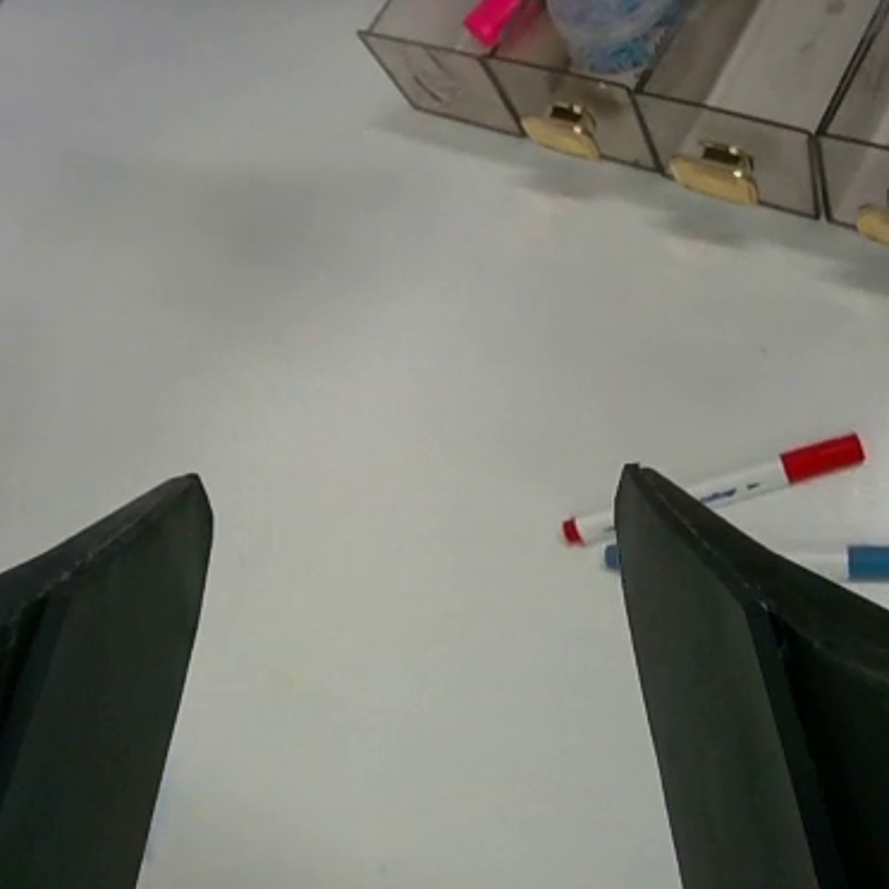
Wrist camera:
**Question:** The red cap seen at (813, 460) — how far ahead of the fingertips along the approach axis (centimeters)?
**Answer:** Approximately 12.8 cm

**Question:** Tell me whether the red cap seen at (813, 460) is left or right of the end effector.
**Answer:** Right

